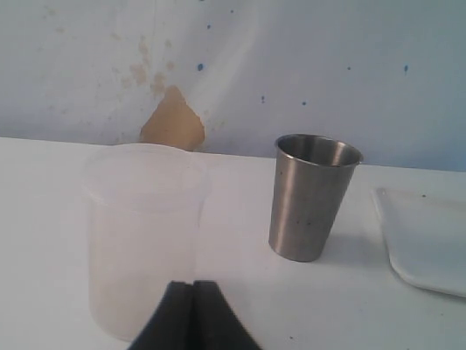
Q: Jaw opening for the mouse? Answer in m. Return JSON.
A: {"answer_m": null}
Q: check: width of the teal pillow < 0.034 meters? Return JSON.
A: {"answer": null}
